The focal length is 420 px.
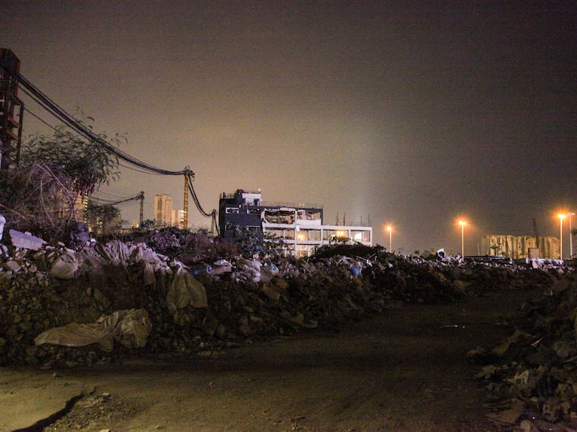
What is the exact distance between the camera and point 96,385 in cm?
507

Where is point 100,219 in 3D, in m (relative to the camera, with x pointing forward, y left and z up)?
(18.02, 8.03, -0.17)

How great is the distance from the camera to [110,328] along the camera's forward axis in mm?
6554

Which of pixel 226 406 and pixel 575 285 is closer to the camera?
pixel 226 406

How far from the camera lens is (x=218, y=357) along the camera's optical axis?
22.2 ft

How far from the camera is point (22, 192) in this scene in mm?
10312

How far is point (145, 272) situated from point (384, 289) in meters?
8.72

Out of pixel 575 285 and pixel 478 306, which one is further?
pixel 478 306

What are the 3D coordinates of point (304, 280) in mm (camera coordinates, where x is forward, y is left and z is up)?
(11020, -417, -1700)

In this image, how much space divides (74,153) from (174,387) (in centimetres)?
991

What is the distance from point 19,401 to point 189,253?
925 cm

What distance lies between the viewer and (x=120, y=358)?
639 cm

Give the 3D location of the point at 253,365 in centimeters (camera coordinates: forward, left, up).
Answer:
(626, 51, -223)

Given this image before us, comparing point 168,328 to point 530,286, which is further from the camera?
point 530,286

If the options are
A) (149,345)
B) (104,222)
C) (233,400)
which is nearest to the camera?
(233,400)

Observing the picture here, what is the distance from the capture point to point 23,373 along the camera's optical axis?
5591mm

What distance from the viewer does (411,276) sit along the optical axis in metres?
15.6

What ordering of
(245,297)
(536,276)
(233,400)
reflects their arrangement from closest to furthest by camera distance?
(233,400) < (245,297) < (536,276)

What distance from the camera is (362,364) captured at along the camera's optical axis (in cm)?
626

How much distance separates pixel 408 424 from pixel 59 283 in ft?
19.4

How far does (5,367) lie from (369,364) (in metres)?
5.12

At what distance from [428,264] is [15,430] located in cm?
1638

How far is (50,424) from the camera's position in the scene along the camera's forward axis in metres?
3.88
